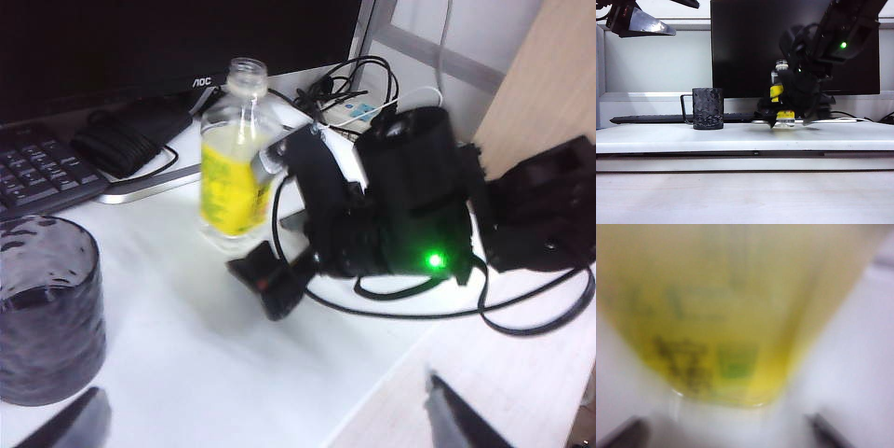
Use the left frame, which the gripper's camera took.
1. The upright bottle at (232, 160): how far in front of the fingers, along the direction the hand points?
The upright bottle at (232, 160): 260mm.
2. is the upright bottle at (232, 160) more right than the gripper fingers
Answer yes or no.
No.
